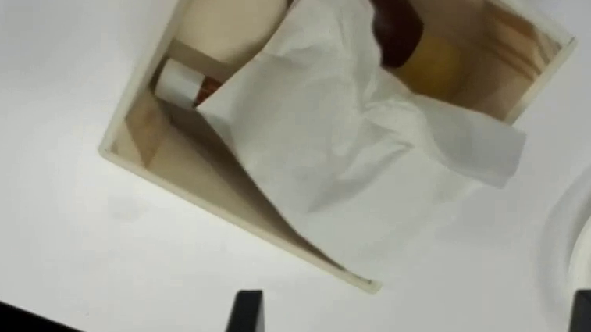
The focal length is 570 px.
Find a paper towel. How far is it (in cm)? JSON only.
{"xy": [364, 155], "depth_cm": 23.1}
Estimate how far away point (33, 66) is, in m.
0.263
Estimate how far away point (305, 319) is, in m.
0.343
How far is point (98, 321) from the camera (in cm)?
33.6
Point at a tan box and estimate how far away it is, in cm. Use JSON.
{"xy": [163, 144], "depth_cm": 24.9}
